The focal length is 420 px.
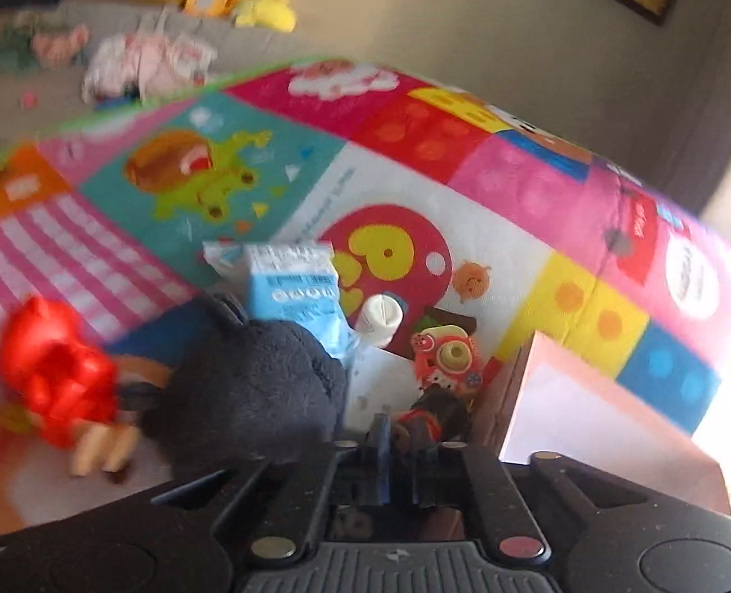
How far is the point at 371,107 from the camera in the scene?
37.9cm

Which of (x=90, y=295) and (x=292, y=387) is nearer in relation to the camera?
(x=292, y=387)

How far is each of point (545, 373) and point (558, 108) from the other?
38.99 inches

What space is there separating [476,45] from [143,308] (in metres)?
1.125

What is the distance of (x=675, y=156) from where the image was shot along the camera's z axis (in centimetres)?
61.9

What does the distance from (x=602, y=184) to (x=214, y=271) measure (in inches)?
14.46

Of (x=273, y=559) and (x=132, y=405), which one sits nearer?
(x=273, y=559)

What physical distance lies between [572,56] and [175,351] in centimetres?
117.5

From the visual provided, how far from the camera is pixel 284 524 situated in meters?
0.060

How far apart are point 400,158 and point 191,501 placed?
32.8 cm

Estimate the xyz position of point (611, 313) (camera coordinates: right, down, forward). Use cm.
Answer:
(19.4, 1.1, 29.1)

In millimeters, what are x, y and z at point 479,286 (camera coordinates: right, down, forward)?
(88, -9, 315)

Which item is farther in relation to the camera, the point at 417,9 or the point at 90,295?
the point at 417,9

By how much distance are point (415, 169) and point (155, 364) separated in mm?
252

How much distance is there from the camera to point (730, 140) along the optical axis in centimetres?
40.0

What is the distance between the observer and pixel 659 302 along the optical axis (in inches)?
11.28

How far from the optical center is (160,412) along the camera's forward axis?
0.484 feet

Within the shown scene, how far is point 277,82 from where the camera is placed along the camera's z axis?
1.370 feet

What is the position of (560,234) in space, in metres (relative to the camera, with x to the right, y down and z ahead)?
(0.155, -0.052, 0.309)

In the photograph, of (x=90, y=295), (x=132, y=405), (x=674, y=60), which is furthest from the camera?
(x=674, y=60)

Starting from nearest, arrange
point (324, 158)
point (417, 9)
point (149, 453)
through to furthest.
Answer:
point (149, 453), point (324, 158), point (417, 9)

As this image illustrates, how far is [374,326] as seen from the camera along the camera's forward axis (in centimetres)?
27.2

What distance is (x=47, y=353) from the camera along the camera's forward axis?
14.3 cm
